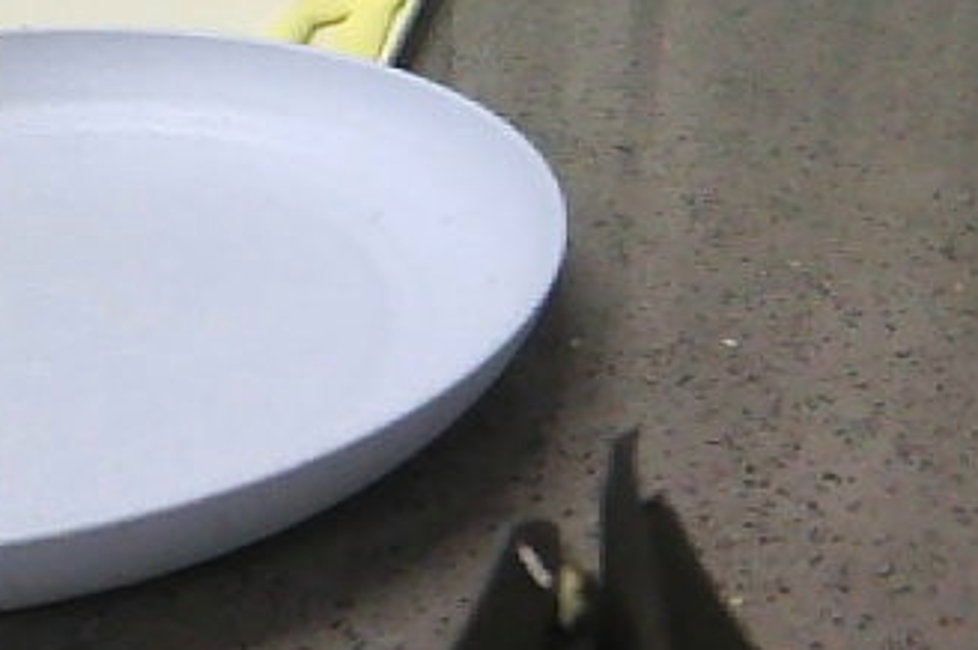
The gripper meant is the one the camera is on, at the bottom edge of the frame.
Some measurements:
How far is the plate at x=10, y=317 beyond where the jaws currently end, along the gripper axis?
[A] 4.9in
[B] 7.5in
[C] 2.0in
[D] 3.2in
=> B
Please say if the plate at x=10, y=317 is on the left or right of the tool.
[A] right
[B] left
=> B
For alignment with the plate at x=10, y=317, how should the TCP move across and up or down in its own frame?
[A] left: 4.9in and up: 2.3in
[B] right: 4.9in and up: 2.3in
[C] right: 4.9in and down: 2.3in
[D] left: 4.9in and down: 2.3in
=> D
